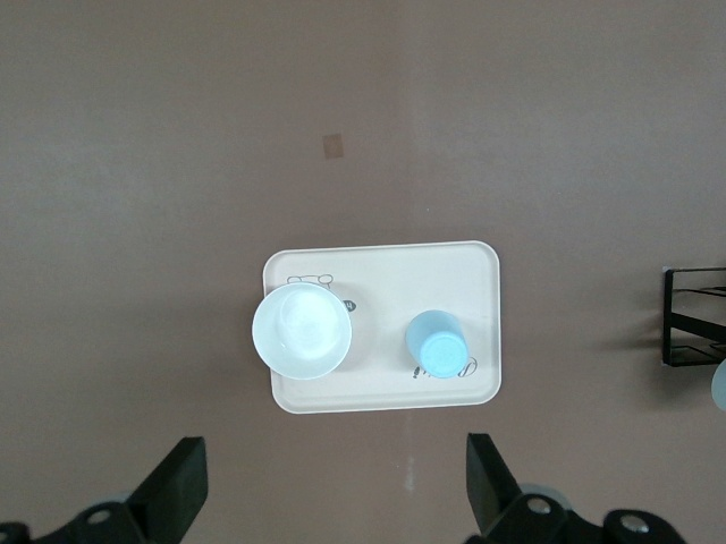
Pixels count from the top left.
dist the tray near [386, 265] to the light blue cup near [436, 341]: 0.13 m
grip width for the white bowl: 0.12 m
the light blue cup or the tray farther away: The tray
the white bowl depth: 0.57 m
